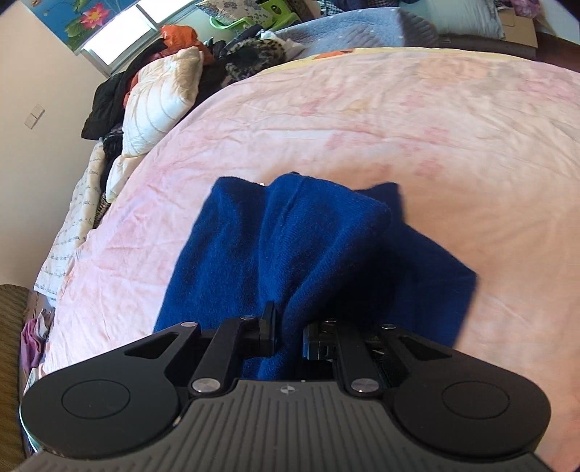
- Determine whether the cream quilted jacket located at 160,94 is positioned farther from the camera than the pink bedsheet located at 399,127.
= yes
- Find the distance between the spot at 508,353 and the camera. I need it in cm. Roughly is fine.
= 11
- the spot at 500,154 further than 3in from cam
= yes
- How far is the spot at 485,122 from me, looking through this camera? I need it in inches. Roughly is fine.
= 7
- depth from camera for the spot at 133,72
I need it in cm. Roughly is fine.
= 67
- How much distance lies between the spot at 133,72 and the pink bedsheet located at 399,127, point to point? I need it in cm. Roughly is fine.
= 90
